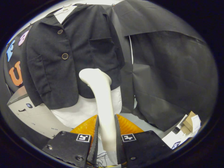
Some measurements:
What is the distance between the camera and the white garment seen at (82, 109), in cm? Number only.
29.0
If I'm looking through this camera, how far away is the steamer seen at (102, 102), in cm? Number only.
12.8
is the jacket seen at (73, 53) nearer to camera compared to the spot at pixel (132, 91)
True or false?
true
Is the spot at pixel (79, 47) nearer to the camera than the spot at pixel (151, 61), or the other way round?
spot at pixel (79, 47)
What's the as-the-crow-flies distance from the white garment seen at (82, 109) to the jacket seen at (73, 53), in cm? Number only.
25.8
